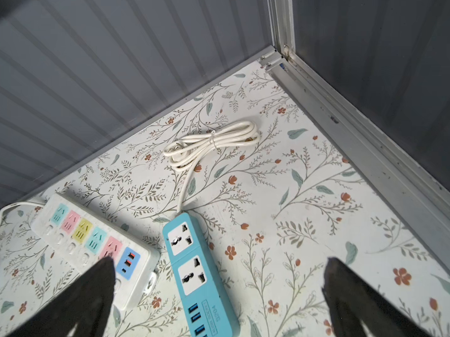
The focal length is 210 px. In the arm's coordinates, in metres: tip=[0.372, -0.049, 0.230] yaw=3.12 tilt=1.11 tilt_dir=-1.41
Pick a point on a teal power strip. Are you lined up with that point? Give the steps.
Teal power strip: pixel (195, 271)
Where the gripper would land if lowered straight down: (278, 291)
Error right in the picture ≈ -0.100 m
Error up in the picture ≈ 0.022 m
Picture right, in the arm's axes = (cos(yaw), sin(yaw)) = (cos(3.12), sin(3.12)) = (-1.000, 0.022)
Picture up, in the arm's axes = (-sin(yaw), cos(yaw)) = (-0.022, -1.000)
Move = error right × picture right + error up × picture up = -0.100 × (-1.000, 0.022) + 0.022 × (-0.022, -1.000) = (0.100, -0.024) m
Target = tip + move = (0.372, -0.049) + (0.100, -0.024) = (0.472, -0.073) m
Distance to move = √(0.100² + (-0.024)²) = 0.103 m
Lined up (within 0.02 m)? 0.103 ≥ 0.02, so no
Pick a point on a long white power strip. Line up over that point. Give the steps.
Long white power strip: pixel (93, 242)
Where the gripper would land if lowered straight down: (278, 291)
Error right in the picture ≈ -0.291 m
Error up in the picture ≈ 0.071 m
Picture right, in the arm's axes = (cos(yaw), sin(yaw)) = (cos(3.12), sin(3.12)) = (-1.000, 0.022)
Picture up, in the arm's axes = (-sin(yaw), cos(yaw)) = (-0.022, -1.000)
Move = error right × picture right + error up × picture up = -0.291 × (-1.000, 0.022) + 0.071 × (-0.022, -1.000) = (0.289, -0.077) m
Target = tip + move = (0.372, -0.049) + (0.289, -0.077) = (0.661, -0.126) m
Distance to move = √(0.289² + (-0.077)²) = 0.299 m
Lined up to begin with (within 0.02 m)? 0.299 ≥ 0.02, so no
